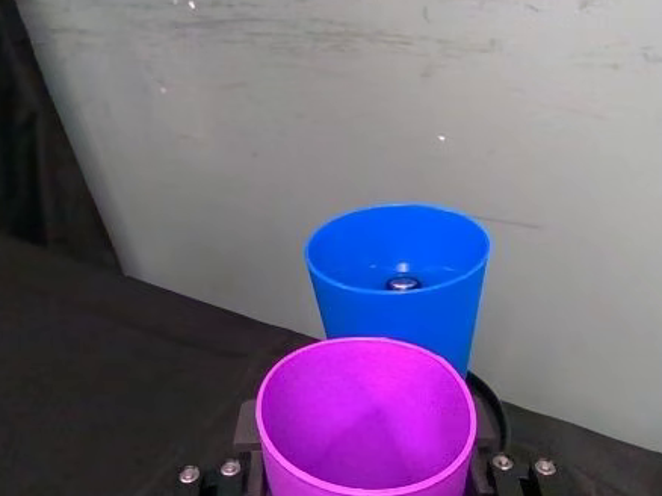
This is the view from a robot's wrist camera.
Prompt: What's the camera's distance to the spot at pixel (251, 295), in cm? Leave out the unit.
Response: 96.8

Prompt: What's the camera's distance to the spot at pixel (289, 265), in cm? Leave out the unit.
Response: 88.2

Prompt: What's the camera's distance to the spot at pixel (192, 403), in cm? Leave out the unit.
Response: 39.7

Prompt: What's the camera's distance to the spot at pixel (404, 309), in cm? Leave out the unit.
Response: 18.8

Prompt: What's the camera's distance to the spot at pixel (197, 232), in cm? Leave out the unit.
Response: 95.4

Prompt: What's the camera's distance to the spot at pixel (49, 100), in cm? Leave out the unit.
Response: 86.8

